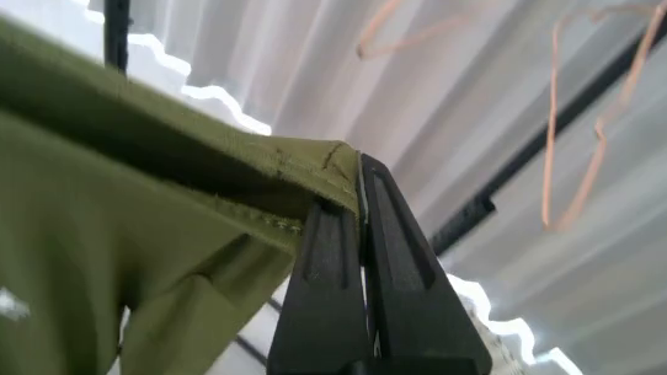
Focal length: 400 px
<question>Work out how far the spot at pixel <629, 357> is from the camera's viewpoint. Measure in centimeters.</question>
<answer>133.0 cm</answer>
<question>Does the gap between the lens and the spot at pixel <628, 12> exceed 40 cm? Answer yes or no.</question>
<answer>yes</answer>
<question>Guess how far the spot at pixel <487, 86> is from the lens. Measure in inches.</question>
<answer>43.3 in</answer>
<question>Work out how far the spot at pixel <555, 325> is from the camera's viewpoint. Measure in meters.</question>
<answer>1.392 m</answer>
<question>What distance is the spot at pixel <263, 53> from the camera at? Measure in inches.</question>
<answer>54.8 in</answer>
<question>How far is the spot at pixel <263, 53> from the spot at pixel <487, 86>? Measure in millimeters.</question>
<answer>755 mm</answer>
